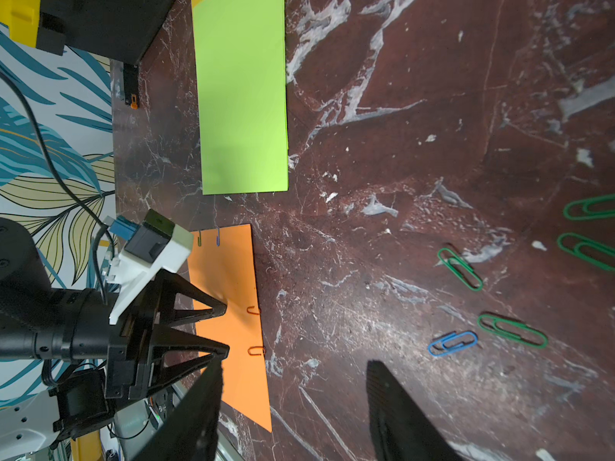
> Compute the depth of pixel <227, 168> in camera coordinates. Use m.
0.291
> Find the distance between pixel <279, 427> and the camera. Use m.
0.273
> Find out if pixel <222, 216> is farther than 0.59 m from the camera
no
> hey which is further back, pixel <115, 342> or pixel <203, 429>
pixel <115, 342>
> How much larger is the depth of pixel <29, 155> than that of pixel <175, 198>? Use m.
0.145
